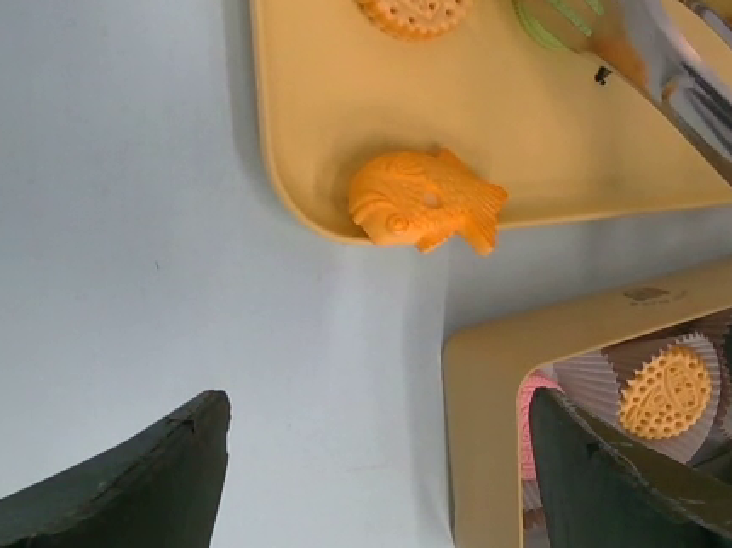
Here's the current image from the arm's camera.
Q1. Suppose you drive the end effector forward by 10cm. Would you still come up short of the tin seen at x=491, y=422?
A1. nope

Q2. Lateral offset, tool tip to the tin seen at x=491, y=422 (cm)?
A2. That's 4.1cm right.

